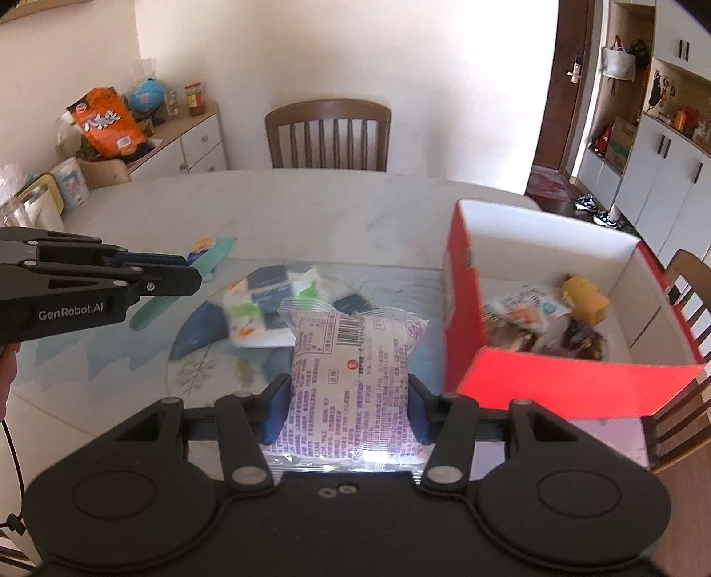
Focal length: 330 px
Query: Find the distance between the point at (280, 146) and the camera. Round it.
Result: Approx. 109 centimetres
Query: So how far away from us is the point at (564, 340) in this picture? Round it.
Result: Approx. 31 centimetres
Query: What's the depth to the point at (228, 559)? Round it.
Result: Approx. 3 centimetres
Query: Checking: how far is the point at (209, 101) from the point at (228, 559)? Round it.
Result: Approx. 145 centimetres
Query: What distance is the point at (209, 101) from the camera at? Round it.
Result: Approx. 107 centimetres
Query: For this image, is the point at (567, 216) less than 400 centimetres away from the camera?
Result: Yes
